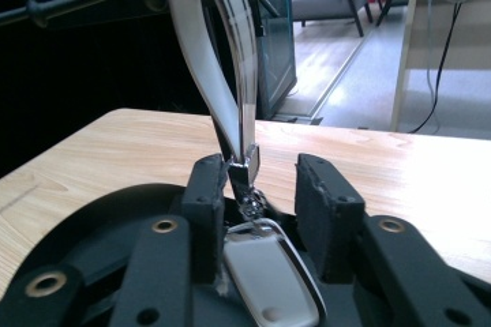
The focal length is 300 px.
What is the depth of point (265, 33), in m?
1.506
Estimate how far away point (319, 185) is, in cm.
8.4
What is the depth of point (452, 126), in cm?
130.8
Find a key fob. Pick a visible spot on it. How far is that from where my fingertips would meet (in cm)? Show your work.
Where the fingertips would meet: pixel (260, 180), depth ≈ 11.2 cm
Key fob: pixel (266, 267), depth ≈ 15.7 cm
Ahead = object depth − fingertip depth = 15.7 − 11.2 = 4.5 cm
Right of the fingertips ≈ 0.7 cm
Down from the fingertips ≈ 4.9 cm
Distance = √(ahead² + right² + down²) = √(4.5² + 0.7² + 4.9²) = 6.7 cm
